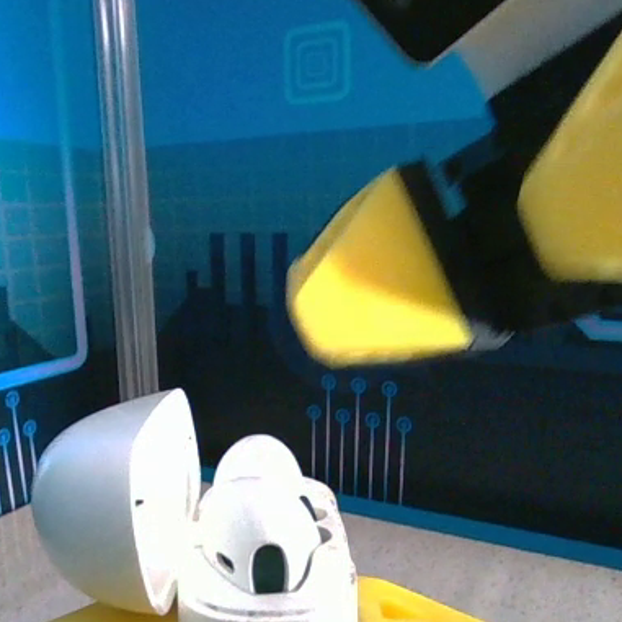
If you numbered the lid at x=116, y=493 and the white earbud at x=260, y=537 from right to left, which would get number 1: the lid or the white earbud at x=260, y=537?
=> the white earbud
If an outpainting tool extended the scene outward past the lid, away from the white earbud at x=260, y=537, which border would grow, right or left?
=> left
